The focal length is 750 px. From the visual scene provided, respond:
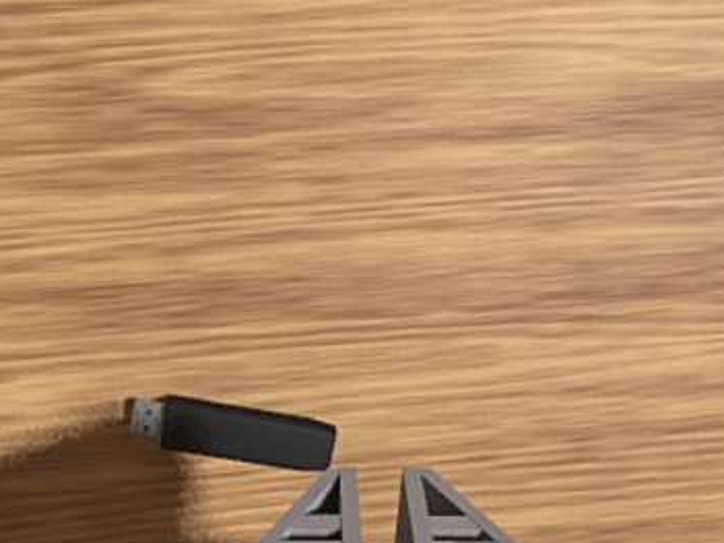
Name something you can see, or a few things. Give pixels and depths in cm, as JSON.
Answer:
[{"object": "plug", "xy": [236, 432], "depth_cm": 16.2}]

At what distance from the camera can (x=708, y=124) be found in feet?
0.577

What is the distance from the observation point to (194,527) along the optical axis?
0.561ft

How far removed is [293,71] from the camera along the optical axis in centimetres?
16.1

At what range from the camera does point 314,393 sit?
17.1cm

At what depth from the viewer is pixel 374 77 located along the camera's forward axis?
6.45 inches

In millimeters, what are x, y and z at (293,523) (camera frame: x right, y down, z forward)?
(-9, 32, 92)

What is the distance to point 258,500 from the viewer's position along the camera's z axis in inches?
6.79

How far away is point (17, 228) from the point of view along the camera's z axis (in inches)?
6.17

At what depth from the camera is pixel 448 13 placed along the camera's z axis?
0.539 feet
